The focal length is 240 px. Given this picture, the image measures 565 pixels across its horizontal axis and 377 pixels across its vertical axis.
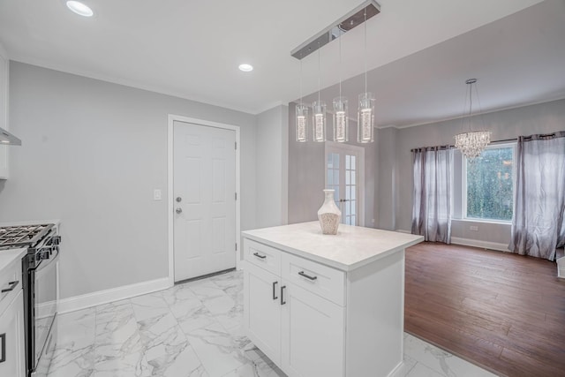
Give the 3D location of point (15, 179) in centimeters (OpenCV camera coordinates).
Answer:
(-240, -8, 219)

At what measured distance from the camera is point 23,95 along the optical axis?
222 cm

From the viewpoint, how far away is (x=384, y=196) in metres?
5.64

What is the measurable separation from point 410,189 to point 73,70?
607 cm

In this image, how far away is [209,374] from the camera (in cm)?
162

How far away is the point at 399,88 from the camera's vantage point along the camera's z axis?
10.9ft

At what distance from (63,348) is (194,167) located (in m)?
2.08

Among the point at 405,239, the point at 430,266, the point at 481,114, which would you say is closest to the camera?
the point at 405,239

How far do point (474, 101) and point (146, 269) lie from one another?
5.38 metres

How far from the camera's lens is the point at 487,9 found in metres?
1.60

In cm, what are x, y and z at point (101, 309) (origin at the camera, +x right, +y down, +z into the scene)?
(-185, 123, 247)

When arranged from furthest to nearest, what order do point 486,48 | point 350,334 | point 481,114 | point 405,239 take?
1. point 481,114
2. point 486,48
3. point 405,239
4. point 350,334

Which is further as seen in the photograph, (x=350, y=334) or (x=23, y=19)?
(x=23, y=19)

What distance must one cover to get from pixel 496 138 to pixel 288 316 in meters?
5.21

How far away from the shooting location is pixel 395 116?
4730 millimetres

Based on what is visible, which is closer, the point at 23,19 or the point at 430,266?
the point at 23,19

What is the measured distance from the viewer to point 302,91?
10.1ft

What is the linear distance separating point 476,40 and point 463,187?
3.75m

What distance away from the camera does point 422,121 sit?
205 inches

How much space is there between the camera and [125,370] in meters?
1.67

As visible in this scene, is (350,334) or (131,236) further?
(131,236)

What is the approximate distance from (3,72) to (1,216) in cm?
123

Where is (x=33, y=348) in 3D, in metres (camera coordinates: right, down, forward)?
(-1.33, 0.85, 1.30)
